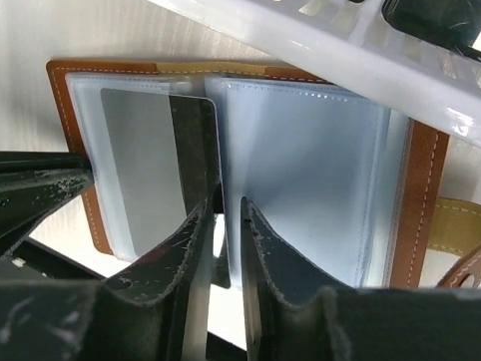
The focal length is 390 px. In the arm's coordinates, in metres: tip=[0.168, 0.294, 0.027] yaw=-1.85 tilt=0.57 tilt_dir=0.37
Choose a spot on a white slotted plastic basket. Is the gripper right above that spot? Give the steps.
White slotted plastic basket: at (339, 39)
Going straight down, the gripper lands at: (230, 202)
Error right in the picture ≈ 0.037 m
Error up in the picture ≈ 0.067 m
Picture right, in the arm's axes = (cos(yaw), sin(yaw)) = (cos(-1.85), sin(-1.85)) = (-0.276, -0.961)
Picture up, in the arm's axes = (-sin(yaw), cos(yaw)) = (0.961, -0.276)
Move = error right × picture right + error up × picture up = 0.037 × (-0.276, -0.961) + 0.067 × (0.961, -0.276) = (0.054, -0.054) m
Target = tip + move = (0.168, 0.294) + (0.054, -0.054) = (0.222, 0.240) m
Length of the move = √(0.054² + (-0.054)²) = 0.076 m
Lined up (within 0.02 m)? 0.076 ≥ 0.02, so no
